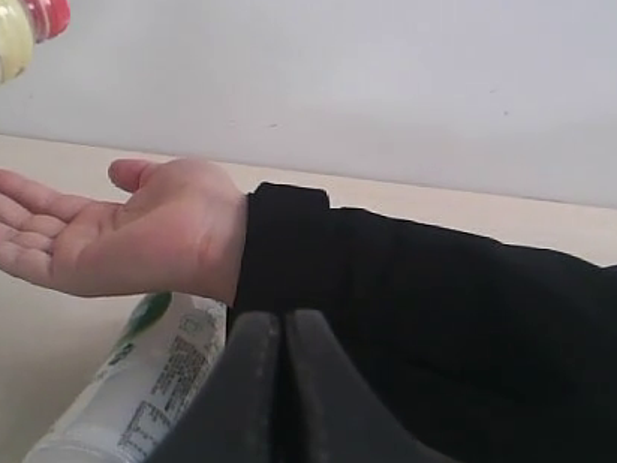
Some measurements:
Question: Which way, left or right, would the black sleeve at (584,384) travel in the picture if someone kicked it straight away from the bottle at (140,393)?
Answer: Right

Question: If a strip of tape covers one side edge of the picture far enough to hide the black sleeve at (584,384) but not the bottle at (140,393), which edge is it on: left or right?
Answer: Right

